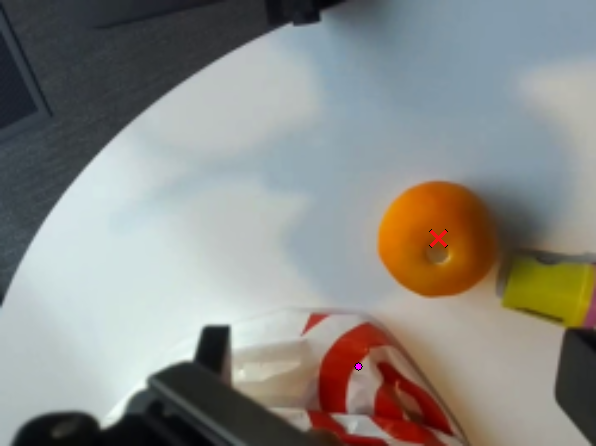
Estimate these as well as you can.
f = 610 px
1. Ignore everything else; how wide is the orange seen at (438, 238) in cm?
7.3
